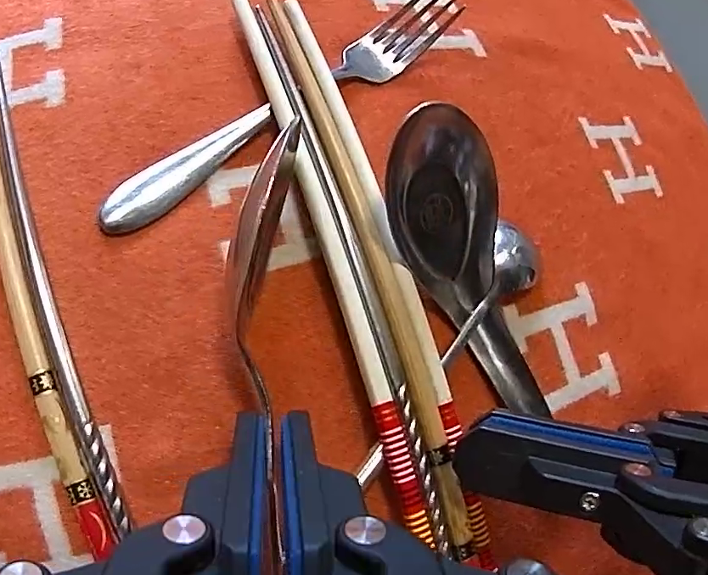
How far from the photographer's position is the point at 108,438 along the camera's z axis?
123 mm

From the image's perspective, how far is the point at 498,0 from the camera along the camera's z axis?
23.5 centimetres

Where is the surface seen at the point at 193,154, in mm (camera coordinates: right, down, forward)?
(-48, -41, 152)

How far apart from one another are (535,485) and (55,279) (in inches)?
5.48

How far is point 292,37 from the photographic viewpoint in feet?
0.553

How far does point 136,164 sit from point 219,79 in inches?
1.75

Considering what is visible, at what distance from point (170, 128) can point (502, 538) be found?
0.170 metres

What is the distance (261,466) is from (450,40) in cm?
19.2

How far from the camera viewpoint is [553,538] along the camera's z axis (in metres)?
0.157

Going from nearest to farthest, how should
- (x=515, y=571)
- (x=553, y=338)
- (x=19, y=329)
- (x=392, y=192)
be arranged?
1. (x=515, y=571)
2. (x=19, y=329)
3. (x=392, y=192)
4. (x=553, y=338)

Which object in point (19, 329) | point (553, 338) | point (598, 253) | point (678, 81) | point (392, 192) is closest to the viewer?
point (19, 329)

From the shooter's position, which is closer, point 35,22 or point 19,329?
point 19,329

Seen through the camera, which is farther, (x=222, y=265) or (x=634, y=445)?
(x=222, y=265)

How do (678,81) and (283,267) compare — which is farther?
(678,81)

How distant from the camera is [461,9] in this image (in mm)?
217

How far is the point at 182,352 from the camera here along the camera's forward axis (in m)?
0.136

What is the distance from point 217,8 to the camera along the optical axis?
176 millimetres

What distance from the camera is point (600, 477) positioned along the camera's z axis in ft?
0.358

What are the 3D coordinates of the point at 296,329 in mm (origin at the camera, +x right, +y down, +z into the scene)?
(-16, 12, 149)

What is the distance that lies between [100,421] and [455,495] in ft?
0.332

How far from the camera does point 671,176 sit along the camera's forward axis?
0.787 feet

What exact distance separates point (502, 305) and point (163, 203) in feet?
0.373

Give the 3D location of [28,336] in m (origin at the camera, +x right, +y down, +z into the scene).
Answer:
(-0.085, 0.013, 0.118)
